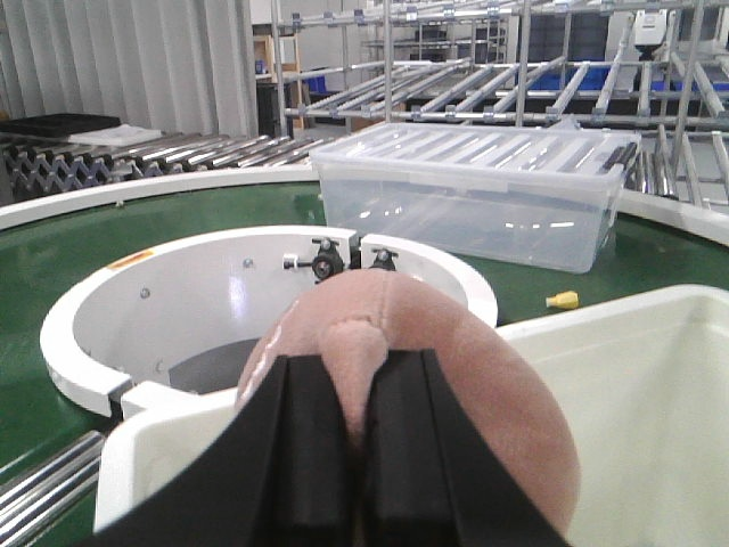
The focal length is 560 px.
### Okay, point (537,344) versus point (100,434): which one's closer to the camera? Tell me briefly.
Point (537,344) is in front.

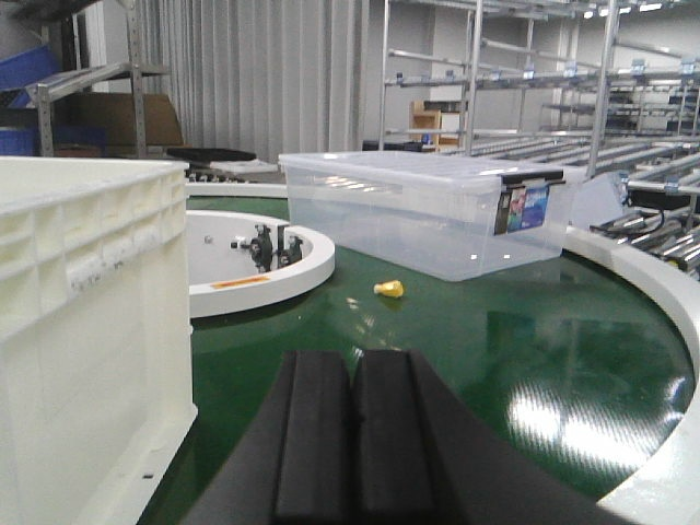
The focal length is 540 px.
### Okay, point (140,175) versus point (406,442): which one's closer to the camera? Tell me briefly.
Point (406,442) is in front.

